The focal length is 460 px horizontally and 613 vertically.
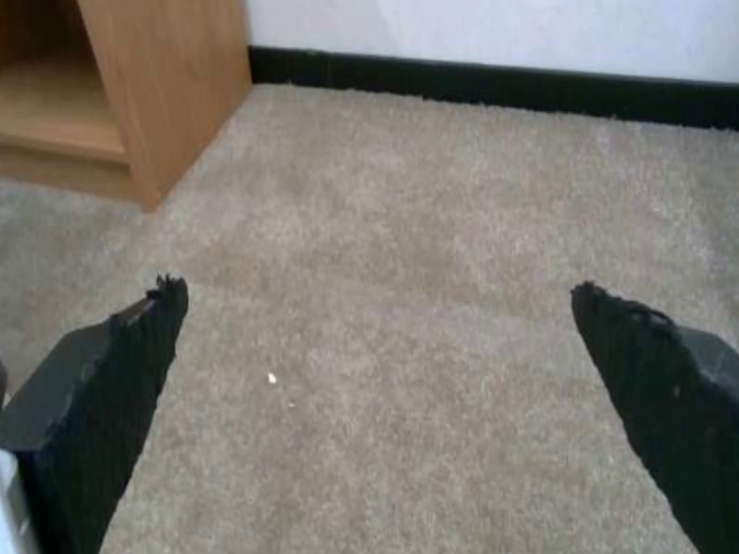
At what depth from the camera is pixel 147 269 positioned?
53.1 cm

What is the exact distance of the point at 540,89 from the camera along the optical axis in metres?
0.717

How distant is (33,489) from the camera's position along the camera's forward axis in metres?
0.064

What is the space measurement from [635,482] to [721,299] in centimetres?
21.5

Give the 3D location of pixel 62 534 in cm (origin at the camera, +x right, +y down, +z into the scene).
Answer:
(-4.8, 3.1, 6.8)

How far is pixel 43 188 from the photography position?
2.099ft

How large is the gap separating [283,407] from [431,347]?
14.8cm

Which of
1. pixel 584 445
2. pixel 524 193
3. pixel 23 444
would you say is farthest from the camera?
pixel 524 193

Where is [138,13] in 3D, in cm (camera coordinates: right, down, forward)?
(-28.2, -24.1, 54.6)

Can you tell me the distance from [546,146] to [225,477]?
1.781ft

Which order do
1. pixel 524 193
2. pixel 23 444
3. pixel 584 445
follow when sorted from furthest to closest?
pixel 524 193 > pixel 584 445 > pixel 23 444

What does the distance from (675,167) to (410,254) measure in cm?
37.7

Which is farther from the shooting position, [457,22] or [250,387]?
[457,22]

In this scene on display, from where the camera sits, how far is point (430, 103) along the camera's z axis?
2.487ft

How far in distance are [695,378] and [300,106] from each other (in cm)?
74.5

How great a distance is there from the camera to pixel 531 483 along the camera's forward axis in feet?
1.188

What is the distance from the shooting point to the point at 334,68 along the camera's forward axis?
783mm

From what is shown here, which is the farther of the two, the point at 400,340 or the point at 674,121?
the point at 674,121

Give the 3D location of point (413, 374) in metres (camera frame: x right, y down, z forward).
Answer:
(0.040, 0.069, 0.430)

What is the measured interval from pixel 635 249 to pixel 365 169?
1.110 feet

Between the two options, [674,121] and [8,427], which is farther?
[674,121]

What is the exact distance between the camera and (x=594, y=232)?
54.8 centimetres

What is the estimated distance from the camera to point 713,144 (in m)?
0.655
